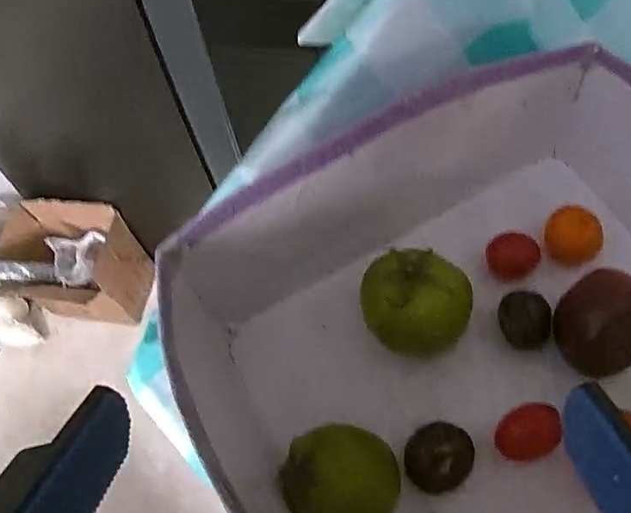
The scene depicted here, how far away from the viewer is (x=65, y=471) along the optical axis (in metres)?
0.080

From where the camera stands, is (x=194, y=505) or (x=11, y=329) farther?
(x=11, y=329)

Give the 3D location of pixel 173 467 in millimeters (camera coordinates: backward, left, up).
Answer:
(-984, 289, -423)

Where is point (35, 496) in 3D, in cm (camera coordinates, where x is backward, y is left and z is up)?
(-7.1, 4.5, -3.8)

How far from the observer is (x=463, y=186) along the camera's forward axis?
361mm

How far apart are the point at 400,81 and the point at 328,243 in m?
0.113

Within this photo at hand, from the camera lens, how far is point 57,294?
1.011 m

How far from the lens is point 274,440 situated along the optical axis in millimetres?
308

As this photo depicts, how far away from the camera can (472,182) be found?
363mm

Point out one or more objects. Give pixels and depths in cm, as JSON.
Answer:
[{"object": "cardboard carton", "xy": [123, 268], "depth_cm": 106.9}]

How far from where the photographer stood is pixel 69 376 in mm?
1106

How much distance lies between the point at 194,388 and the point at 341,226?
5.49 inches

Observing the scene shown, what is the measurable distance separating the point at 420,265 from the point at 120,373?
97.3 cm

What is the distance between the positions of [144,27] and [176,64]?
65 mm

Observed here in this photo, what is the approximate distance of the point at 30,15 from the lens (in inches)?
22.91

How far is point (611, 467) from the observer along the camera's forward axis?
0.080 metres

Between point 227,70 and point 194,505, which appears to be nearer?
point 227,70

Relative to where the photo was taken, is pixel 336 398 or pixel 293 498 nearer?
pixel 293 498
